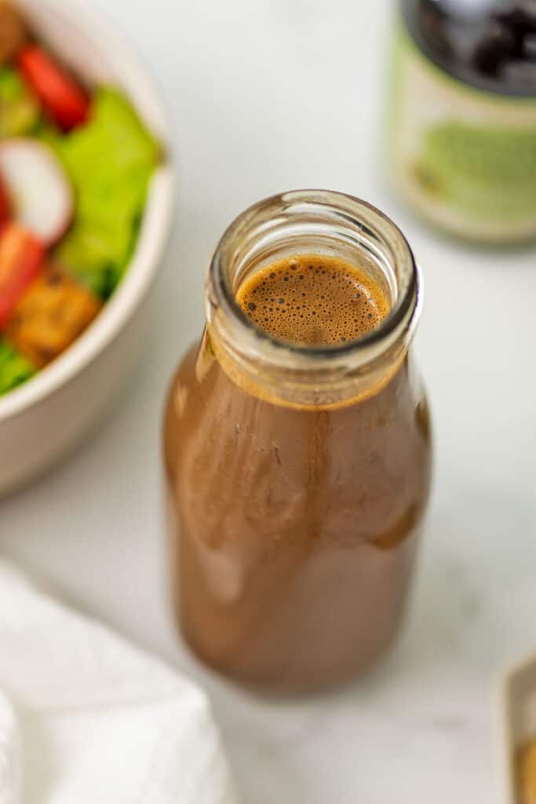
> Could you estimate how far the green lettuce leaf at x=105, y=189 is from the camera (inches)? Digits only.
19.5
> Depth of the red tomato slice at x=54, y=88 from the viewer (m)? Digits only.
0.504
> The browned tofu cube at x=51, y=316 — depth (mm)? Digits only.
465
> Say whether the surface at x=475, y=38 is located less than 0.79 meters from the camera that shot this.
yes
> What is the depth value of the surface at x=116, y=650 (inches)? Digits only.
17.8
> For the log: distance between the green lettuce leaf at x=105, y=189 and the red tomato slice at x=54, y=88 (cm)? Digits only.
3.5
